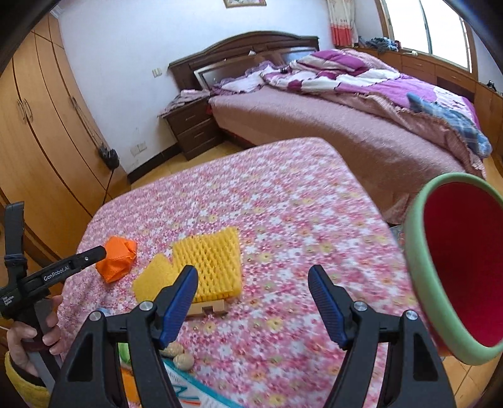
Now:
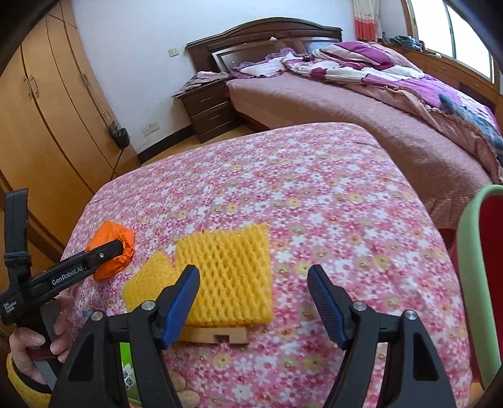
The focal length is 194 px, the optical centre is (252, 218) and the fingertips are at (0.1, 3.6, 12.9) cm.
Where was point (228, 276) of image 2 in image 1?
[211, 265]
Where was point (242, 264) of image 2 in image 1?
[220, 255]
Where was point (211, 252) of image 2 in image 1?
[198, 250]
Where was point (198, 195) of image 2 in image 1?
[187, 210]
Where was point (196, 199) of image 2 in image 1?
[186, 213]
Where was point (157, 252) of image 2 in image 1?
[158, 256]
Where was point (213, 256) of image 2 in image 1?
[199, 253]
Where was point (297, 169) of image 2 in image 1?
[263, 183]
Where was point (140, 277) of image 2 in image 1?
[145, 276]
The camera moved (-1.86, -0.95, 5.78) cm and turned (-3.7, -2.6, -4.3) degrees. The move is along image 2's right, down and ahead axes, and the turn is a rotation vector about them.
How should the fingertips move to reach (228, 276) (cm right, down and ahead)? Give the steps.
Match in image 1: (211, 265)
Lens distortion: small
Corrected for the turn = (211, 265) rotated by (3.7, 2.6, 4.3) degrees = (218, 249)
Parallax in y = 249 - 276 = -27 px
Pixels from centre = 249 - 218 = 31 px
Depth = (focal length · move down - pixels from centre · move ahead) / parallax = (194 · (-0.95) - 31 · 5.78) / (-27) = (-184.3 - 179.18) / (-27) = -363.48 / (-27) = 13.5 cm
Right of the camera ≈ -1.7 cm
Down from the camera ≈ 4.2 cm
Offset = (right, down, depth) - fingertips = (-1.7, 4.2, 13.5) - (0.1, 3.6, 12.9) = (-1.8, 0.6, 0.6) cm
Between the fingers? yes
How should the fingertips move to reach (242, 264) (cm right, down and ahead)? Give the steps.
Match in image 1: (220, 255)
Lens distortion: small
Corrected for the turn = (220, 255) rotated by (3.7, 2.6, 4.3) degrees = (227, 240)
Parallax in y = 240 - 264 = -24 px
Pixels from centre = 240 - 218 = 22 px
Depth = (focal length · move down - pixels from centre · move ahead) / parallax = (194 · (-0.95) - 22 · 5.78) / (-24) = (-184.3 - 127.16) / (-24) = -311.46 / (-24) = 13.0 cm
Right of the camera = (x - centre x) · depth / focal length = (242 - 252) · 13.0 / 194 = -0.7 cm
Down from the camera = (y - centre y) · depth / focal length = (264 - 218) · 13.0 / 194 = 3.1 cm
Offset = (right, down, depth) - fingertips = (-0.7, 3.1, 13.0) - (0.1, 3.6, 12.9) = (-0.8, -0.5, 0.1) cm
Between the fingers? yes
